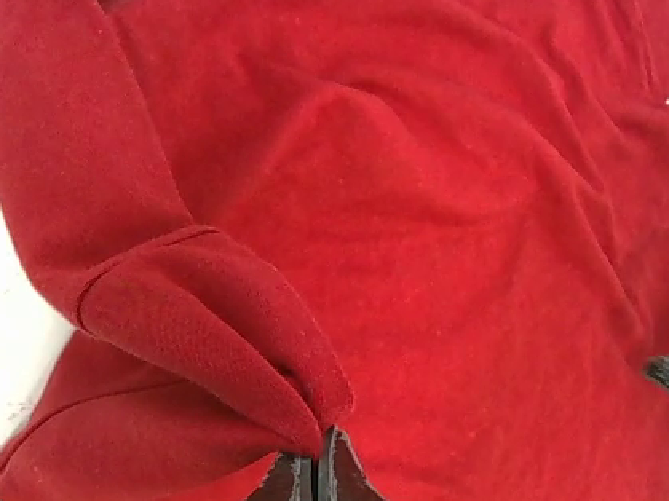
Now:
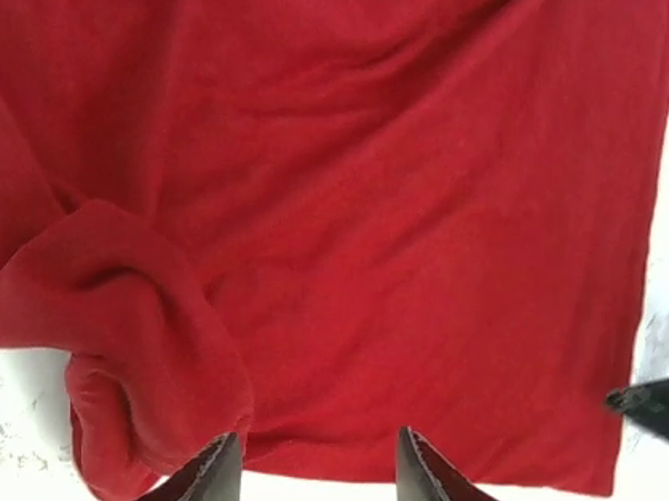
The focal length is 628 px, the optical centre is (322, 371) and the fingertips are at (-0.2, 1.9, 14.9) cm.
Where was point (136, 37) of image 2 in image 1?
[247, 124]
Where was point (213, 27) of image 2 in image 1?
[314, 137]
